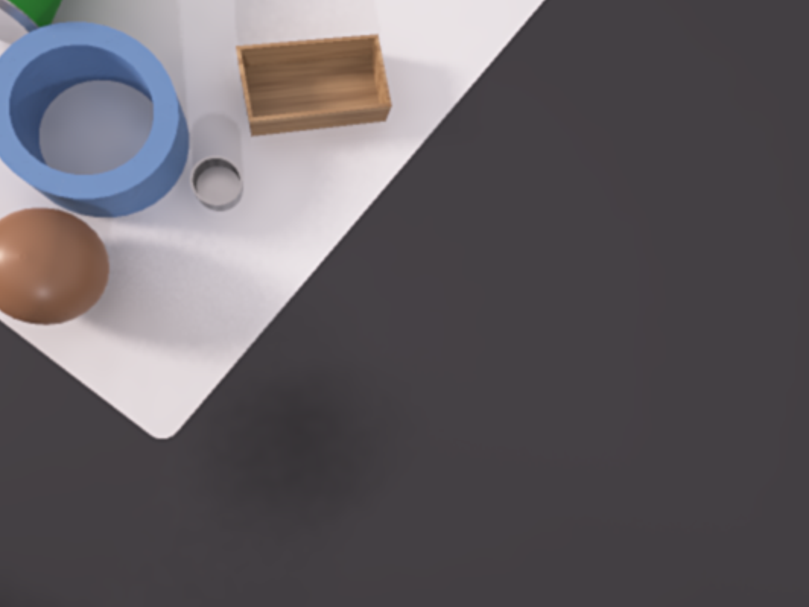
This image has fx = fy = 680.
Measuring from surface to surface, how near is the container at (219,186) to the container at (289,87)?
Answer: ~1.0 inches.
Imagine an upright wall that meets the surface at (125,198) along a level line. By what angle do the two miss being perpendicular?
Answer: ~89 degrees.
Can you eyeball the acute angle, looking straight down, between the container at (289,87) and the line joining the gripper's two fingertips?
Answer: ~11 degrees.
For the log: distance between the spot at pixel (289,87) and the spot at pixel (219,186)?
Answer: ~3.3 inches.
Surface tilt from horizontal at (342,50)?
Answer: ~89 degrees.
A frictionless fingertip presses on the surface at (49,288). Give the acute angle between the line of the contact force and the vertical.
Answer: ~36 degrees.
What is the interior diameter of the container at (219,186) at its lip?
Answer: ~1.1 inches.
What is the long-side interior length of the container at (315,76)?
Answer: ~3.4 inches.
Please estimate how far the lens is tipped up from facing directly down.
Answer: ~12 degrees.
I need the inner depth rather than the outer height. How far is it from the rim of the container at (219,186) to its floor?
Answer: ~0.6 inches.
